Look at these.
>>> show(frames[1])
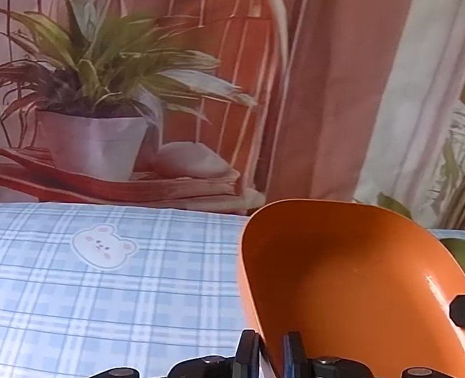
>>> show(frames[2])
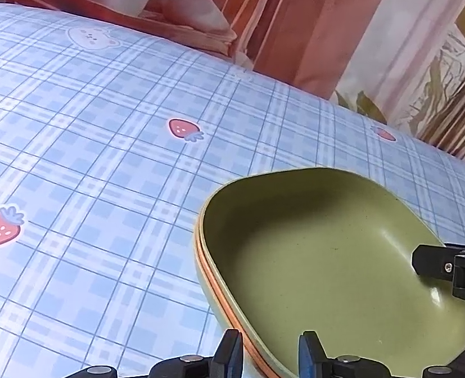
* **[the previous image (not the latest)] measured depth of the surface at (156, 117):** 48 cm
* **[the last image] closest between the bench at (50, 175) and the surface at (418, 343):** the surface at (418, 343)
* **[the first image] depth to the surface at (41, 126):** 49 cm
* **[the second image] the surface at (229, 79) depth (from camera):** 42 cm
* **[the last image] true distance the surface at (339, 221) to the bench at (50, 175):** 19 cm
